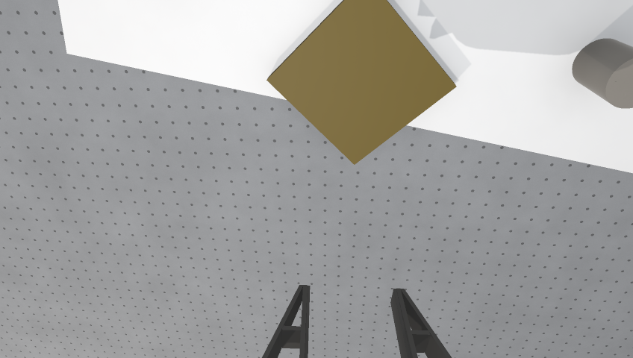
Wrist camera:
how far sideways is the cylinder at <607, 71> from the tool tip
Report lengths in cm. 17.9 centimeters to the right.
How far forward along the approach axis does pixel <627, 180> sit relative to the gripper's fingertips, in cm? 19.4 centimeters.
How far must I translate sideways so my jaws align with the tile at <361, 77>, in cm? 2.1 centimeters to the right.
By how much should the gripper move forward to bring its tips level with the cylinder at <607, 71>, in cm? 16.0 centimeters.
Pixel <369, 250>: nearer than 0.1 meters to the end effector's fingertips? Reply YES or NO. NO.
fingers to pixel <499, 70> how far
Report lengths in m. 0.243 meters.
